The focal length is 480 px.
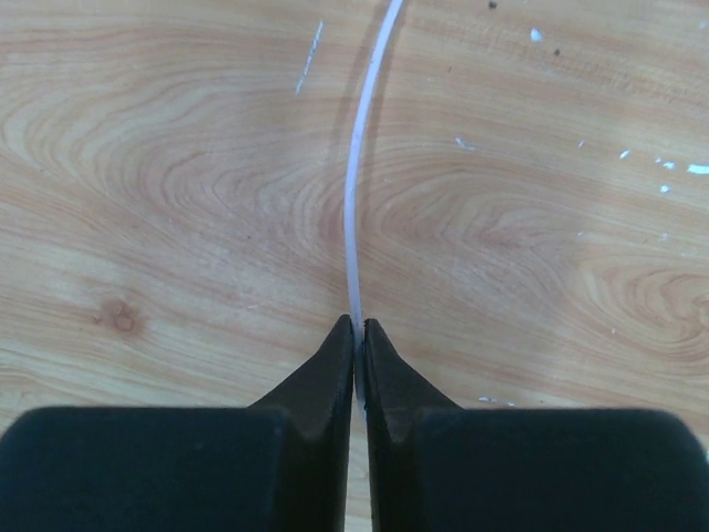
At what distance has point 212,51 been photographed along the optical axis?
14.9cm

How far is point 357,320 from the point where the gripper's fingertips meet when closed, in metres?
0.01

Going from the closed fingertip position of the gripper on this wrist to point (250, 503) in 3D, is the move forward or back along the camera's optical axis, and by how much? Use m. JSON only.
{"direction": "back", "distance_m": 0.114}

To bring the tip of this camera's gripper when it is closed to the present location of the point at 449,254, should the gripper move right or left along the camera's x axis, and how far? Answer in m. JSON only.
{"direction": "right", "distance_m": 0.030}

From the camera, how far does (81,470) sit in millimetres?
33

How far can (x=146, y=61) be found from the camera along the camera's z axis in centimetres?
14.9

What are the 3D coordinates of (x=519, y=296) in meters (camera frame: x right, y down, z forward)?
(0.055, 0.010, 0.160)

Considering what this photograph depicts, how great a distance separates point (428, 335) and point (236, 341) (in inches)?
2.54

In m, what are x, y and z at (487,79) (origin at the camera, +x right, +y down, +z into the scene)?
(0.042, -0.059, 0.150)

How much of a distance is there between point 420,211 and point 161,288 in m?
0.09

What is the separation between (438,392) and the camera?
9.2cm

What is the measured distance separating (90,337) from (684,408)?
8.15 inches

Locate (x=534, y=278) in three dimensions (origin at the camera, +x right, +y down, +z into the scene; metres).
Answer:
(0.060, 0.004, 0.159)

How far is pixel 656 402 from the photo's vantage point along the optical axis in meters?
0.17

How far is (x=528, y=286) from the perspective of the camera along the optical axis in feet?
0.52

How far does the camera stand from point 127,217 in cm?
15.5

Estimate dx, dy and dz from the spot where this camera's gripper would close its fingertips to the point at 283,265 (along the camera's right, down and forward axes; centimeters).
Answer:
(-2.5, -2.0, 0.9)

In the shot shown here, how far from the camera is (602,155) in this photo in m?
0.15

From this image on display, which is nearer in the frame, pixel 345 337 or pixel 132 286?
pixel 345 337

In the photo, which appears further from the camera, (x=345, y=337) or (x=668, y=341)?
(x=668, y=341)

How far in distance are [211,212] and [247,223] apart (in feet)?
0.04

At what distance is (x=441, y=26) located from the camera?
0.486ft

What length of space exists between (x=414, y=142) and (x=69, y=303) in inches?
4.94
